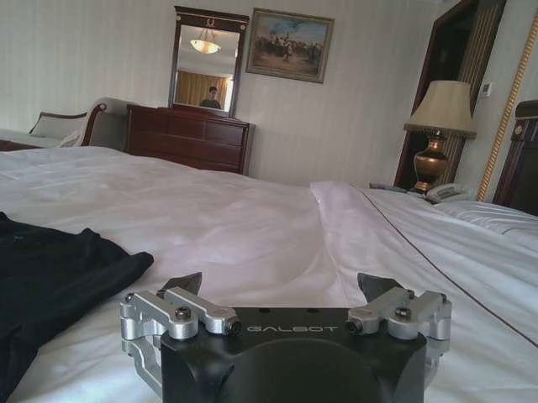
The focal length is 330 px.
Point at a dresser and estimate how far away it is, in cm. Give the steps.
Pixel: (203, 140)
Edge pixels: (128, 130), (250, 146)
Size in pixels = √((250 - 128)² + (146 - 130)²) = 123 px
Physical size ≈ 117.0 cm
Depth = focal length × physical size / size in pixels = 330 × 117.0 / 123 = 313.9 cm
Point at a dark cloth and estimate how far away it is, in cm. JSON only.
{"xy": [213, 104], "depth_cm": 344.6}
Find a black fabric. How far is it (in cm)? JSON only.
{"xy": [56, 273], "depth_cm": 45.6}
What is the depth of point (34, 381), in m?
0.271
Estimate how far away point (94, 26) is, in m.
3.382
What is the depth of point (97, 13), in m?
3.353
